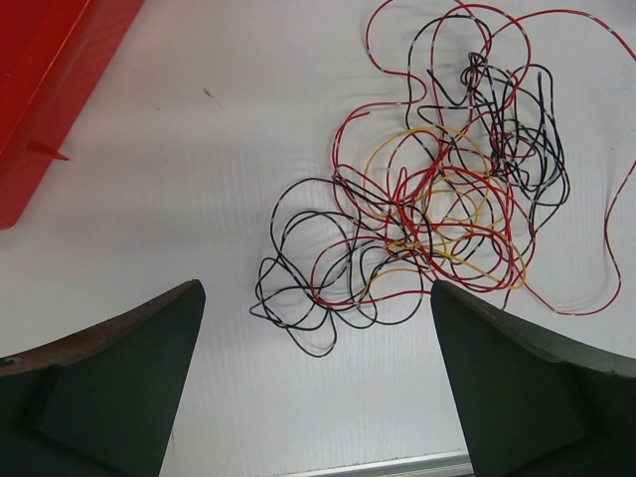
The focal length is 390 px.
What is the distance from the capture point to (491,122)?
0.869 ft

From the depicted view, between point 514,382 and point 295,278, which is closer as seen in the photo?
point 514,382

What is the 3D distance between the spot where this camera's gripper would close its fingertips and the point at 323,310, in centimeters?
12.7

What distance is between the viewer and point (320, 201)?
0.865 feet

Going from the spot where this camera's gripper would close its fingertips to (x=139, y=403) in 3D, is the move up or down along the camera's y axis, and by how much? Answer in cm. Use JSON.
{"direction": "down", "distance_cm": 2.1}

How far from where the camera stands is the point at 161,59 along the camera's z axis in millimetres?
244

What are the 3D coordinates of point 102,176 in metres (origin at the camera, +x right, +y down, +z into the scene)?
(-0.132, -0.049, 0.250)

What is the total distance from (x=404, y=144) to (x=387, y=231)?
0.061 metres

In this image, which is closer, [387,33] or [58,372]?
[58,372]

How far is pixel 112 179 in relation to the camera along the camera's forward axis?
250 millimetres

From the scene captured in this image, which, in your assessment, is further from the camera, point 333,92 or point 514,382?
point 333,92

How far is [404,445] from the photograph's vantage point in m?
0.294

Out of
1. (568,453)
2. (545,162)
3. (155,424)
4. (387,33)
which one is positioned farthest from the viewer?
(545,162)

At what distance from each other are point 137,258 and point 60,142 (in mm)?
85

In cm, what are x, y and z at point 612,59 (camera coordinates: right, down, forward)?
(22.0, -13.8, 26.5)

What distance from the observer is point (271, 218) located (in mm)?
262

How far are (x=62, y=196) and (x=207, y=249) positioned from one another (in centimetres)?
9.7

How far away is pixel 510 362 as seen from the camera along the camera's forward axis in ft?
0.285

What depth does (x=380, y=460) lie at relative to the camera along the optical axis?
294mm

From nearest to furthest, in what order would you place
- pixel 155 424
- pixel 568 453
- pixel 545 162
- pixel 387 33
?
pixel 568 453
pixel 155 424
pixel 387 33
pixel 545 162

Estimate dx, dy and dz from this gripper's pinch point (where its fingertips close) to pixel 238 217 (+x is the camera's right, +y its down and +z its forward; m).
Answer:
(-0.044, -0.040, 0.111)

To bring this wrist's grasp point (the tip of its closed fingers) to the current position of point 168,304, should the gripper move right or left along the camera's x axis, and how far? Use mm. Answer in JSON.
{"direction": "left", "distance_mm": 40}

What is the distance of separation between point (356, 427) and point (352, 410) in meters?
0.014

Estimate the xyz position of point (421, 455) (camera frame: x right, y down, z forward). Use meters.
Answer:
(0.090, 0.158, 0.297)

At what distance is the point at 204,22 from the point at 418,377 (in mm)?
286

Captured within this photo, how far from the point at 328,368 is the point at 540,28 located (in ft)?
0.926

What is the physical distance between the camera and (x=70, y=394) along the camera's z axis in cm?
7.3
